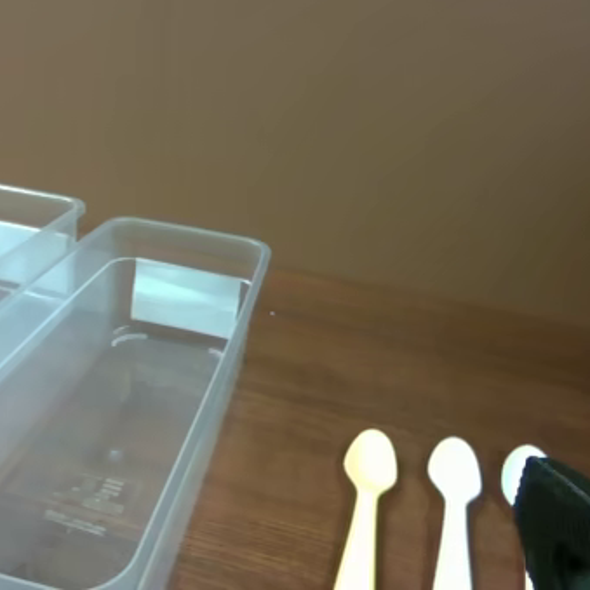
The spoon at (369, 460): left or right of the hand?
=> Right, as far as I can tell.
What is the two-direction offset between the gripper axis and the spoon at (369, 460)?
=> You'd move 0.080 m to the right and 0.184 m down.
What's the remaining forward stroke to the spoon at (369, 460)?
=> I'd say 0.205 m.
